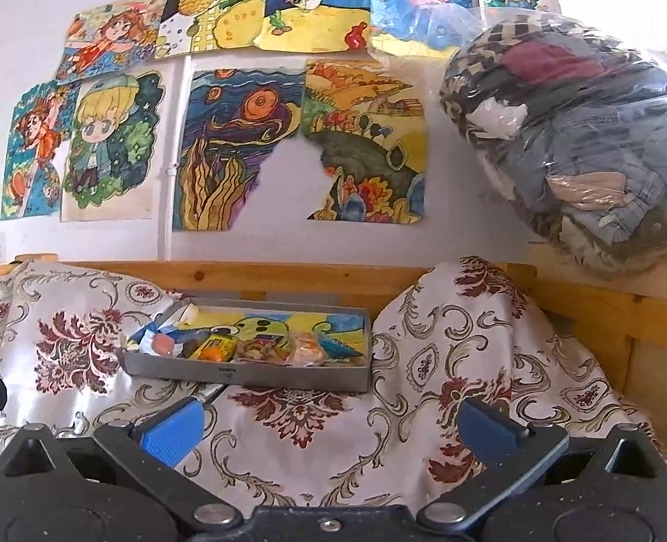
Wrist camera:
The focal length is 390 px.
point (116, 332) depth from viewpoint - 53.5 cm
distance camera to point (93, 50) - 76.3 cm
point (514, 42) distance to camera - 48.3 cm
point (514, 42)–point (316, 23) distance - 48.0 cm
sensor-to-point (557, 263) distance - 64.2 cm
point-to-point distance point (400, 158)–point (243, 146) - 33.3 cm
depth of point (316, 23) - 77.6 cm
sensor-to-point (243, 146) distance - 79.3 cm
